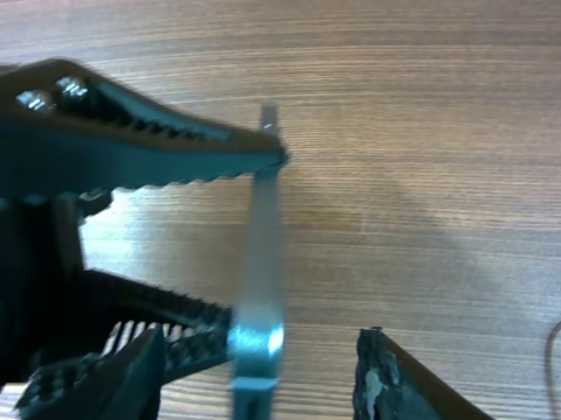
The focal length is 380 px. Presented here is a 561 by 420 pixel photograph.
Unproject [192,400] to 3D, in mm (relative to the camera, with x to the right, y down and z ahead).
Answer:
(-71, 154, 302)

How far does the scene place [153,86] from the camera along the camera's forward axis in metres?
0.33

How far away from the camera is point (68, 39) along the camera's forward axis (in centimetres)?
34.0

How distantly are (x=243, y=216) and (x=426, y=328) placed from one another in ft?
0.56

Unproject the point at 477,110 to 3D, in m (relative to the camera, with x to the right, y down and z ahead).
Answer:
(0.162, -0.082, 0.317)

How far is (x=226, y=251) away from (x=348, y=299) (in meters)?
0.11

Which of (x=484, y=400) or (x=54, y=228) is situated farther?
(x=484, y=400)

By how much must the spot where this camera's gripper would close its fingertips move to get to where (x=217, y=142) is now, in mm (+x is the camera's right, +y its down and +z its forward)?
(-13, -53, 9)

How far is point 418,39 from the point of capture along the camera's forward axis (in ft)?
1.07

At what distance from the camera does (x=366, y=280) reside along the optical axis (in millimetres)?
306

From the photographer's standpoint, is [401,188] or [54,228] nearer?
[54,228]

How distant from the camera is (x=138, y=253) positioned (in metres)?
0.32

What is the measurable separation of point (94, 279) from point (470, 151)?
29.1 cm

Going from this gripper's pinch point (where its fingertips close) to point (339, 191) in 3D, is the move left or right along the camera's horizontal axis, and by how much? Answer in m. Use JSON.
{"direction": "right", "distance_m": 0.052}

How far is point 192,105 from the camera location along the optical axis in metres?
0.33

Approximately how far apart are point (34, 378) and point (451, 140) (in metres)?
0.32

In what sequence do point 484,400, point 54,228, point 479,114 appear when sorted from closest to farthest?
point 54,228 < point 484,400 < point 479,114

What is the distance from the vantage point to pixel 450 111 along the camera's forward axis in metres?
0.32

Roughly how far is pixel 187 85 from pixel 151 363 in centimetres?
29.1

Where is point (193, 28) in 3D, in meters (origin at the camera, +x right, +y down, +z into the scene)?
(-0.078, -0.163, 0.335)

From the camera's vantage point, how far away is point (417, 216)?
1.016ft

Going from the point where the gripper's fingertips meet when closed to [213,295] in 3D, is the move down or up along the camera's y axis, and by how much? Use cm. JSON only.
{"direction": "down", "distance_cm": 3.6}

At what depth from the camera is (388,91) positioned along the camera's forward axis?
12.66 inches

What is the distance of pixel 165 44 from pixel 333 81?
0.505ft

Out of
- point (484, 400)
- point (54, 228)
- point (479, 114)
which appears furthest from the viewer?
point (479, 114)

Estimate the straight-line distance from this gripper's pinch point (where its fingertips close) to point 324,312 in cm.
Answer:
21.9
